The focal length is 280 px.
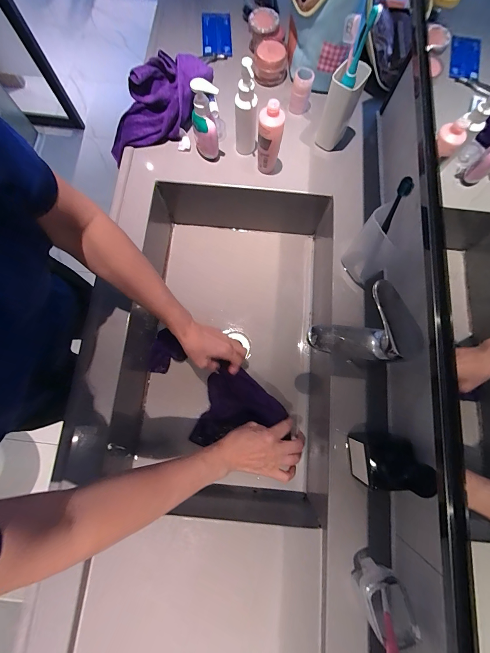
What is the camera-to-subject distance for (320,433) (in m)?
0.590

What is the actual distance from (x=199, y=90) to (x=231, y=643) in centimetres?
85.9

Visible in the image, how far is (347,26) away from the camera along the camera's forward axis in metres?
0.444

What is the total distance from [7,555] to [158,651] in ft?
1.122

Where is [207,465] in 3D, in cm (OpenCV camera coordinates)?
(-5.6, 20.8, 41.4)

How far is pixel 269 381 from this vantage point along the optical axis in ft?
2.039

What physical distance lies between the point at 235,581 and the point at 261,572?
4.4 cm

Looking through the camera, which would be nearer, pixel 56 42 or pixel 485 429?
pixel 485 429

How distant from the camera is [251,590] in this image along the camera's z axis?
1.404 feet

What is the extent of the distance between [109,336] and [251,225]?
42.2 centimetres

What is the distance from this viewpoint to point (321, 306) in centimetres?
66.3

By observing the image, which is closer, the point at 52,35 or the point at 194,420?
the point at 194,420

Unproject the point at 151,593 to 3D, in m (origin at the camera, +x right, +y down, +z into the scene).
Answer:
(-0.144, 0.410, 0.423)

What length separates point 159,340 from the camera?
62.2 cm

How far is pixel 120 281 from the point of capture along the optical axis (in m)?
0.398

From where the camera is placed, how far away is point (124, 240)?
38.3 centimetres

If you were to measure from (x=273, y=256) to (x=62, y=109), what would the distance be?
1612 mm

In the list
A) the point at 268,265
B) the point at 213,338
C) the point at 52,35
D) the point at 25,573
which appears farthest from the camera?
the point at 52,35

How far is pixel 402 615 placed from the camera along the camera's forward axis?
0.356 metres

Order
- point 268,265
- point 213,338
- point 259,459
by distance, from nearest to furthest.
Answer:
point 259,459 < point 213,338 < point 268,265

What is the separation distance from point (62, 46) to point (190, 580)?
2581 mm

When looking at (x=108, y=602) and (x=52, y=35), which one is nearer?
(x=108, y=602)

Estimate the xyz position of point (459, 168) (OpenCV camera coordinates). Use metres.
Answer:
(0.456, -0.337, 0.587)
